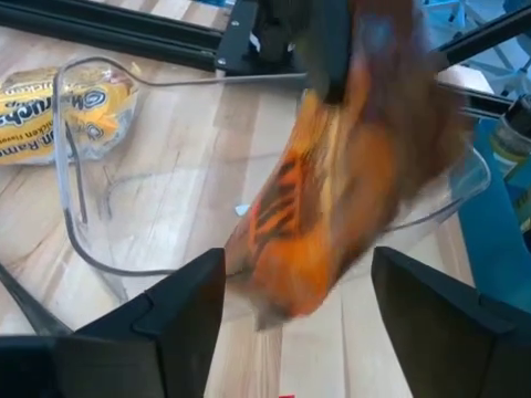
Q: Robot, how far forward along the gripper's axis is the ramen packet located at [6, 137] from your fingertips?
A: Around 16.5 cm to go.
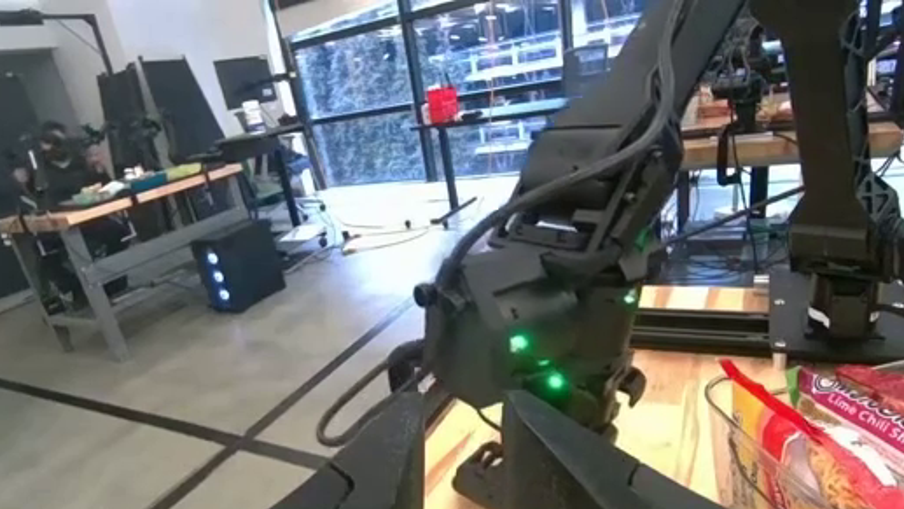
Q: Robot, how far forward along the gripper's axis is the snack packet located at [824, 481] from your fingertips?
A: Around 14.1 cm to go.
